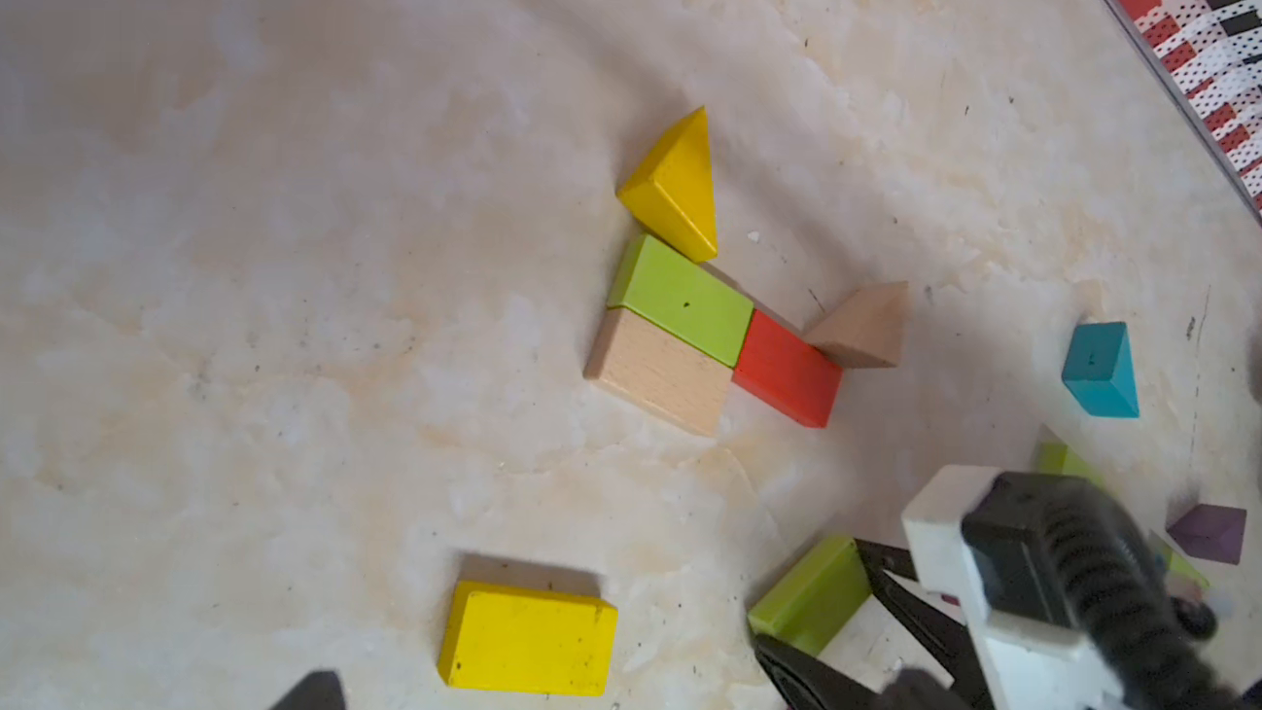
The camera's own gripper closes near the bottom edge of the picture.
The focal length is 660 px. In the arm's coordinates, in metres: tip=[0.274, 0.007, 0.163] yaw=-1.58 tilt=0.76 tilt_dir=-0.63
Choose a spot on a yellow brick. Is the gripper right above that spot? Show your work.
Yellow brick: at (528, 642)
Spot straight below the gripper: (401, 543)
Error right in the image ≈ 0.042 m
Error up in the image ≈ -0.034 m
Image right, in the arm's axes = (cos(yaw), sin(yaw)) = (cos(-1.58), sin(-1.58)) = (-0.009, -1.000)
Image up, in the arm's axes = (-sin(yaw), cos(yaw)) = (1.000, -0.009)
Move = error right × image right + error up × image up = 0.042 × (-0.009, -1.000) + (-0.034) × (1.000, -0.009) = (-0.034, -0.042) m
Goal = tip + move = (0.274, 0.007) + (-0.034, -0.042) = (0.240, -0.035) m
Length of the move = √((-0.034)² + (-0.042)²) = 0.054 m
Lined up (within 0.02 m)? 0.054 ≥ 0.02, so no
